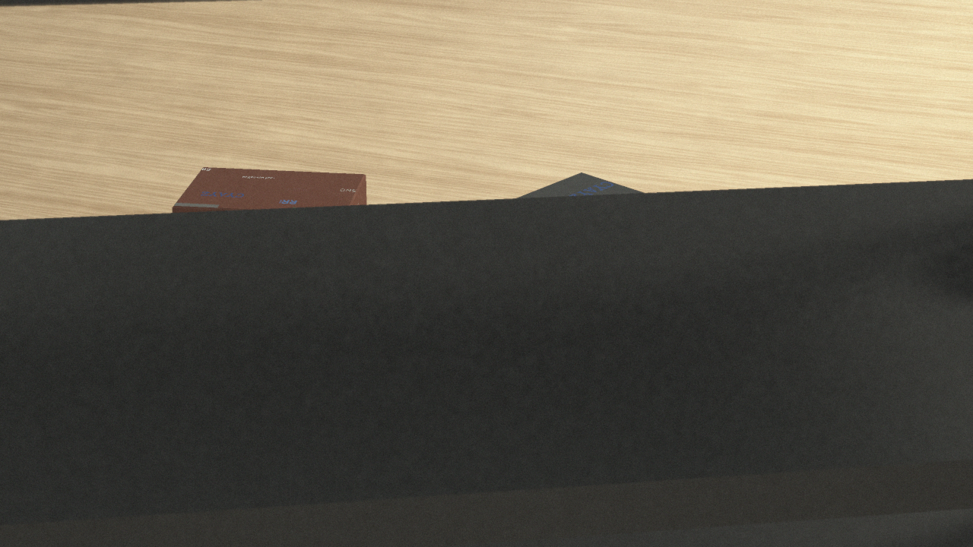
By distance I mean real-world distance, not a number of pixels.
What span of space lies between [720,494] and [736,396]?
0.04m

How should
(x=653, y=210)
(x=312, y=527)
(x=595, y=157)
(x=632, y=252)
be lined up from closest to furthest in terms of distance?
1. (x=312, y=527)
2. (x=632, y=252)
3. (x=653, y=210)
4. (x=595, y=157)

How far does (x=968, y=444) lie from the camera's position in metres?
0.37

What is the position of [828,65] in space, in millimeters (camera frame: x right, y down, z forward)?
(267, -162, 1166)

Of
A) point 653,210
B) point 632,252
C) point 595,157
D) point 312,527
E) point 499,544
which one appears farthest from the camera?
point 595,157

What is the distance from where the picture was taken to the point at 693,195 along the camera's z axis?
518mm

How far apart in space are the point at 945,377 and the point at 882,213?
116 millimetres

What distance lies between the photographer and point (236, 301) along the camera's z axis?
438 mm

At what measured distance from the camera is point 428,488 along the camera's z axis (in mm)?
348

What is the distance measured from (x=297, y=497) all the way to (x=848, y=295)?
0.615ft

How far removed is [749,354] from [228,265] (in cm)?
16.2

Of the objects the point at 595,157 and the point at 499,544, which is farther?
the point at 595,157

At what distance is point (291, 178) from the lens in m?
0.72

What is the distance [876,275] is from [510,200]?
126 millimetres

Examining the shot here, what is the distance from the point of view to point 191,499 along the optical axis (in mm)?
343

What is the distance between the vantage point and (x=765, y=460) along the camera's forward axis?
36.0cm

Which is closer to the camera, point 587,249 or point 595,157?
point 587,249

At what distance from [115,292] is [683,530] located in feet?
0.78

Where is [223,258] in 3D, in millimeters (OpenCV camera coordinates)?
(-82, -5, 465)

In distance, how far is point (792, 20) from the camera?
4.229 feet

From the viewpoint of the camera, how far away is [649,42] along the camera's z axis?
4.002 feet

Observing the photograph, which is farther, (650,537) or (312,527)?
(650,537)

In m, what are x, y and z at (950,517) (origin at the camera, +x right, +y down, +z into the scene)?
(0.177, 0.093, 0.572)
